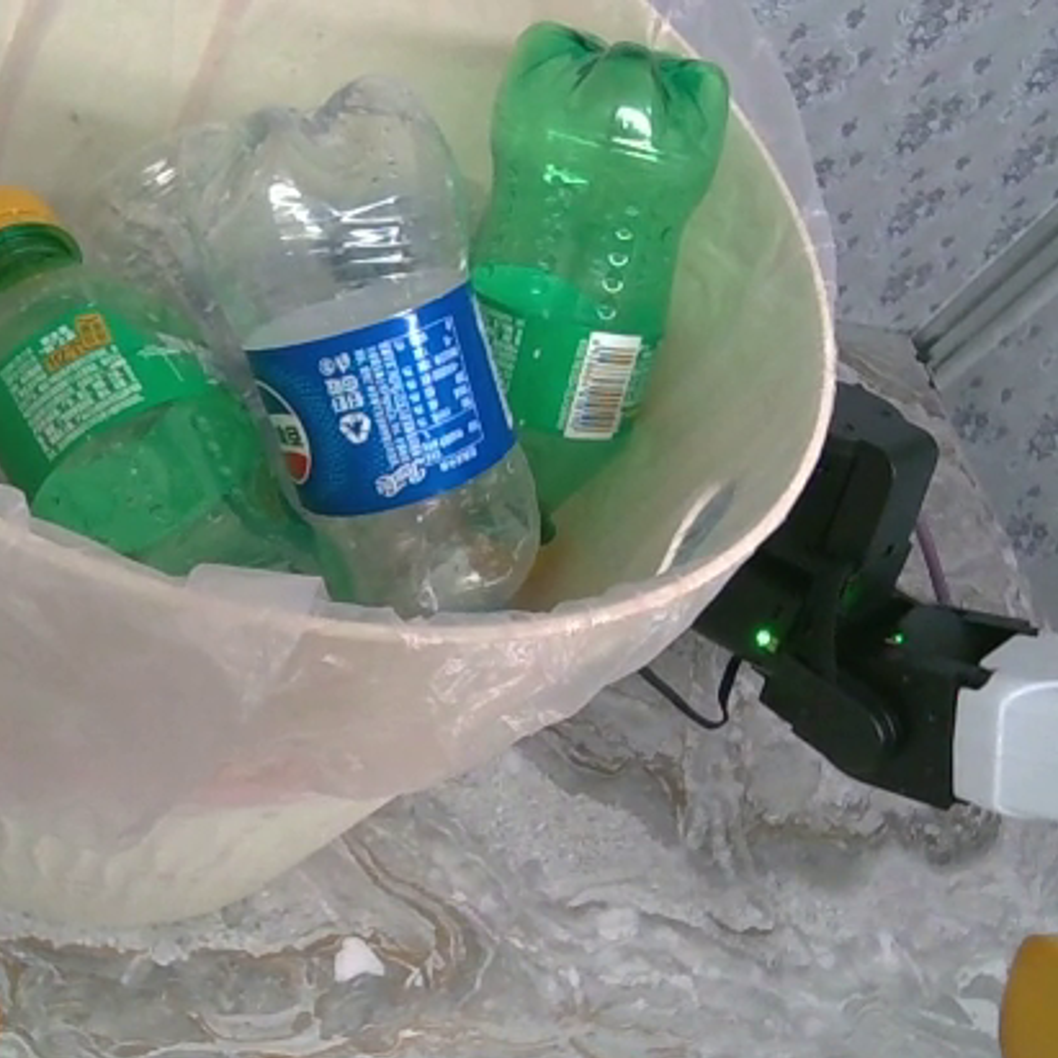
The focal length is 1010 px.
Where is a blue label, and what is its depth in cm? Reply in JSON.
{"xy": [389, 410], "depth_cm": 22.4}
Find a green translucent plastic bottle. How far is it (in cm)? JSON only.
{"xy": [606, 127], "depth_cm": 25.3}
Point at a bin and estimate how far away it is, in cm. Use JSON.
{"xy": [109, 740], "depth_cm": 14.8}
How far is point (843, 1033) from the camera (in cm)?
51.1
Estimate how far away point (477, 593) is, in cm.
25.4
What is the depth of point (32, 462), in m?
0.228
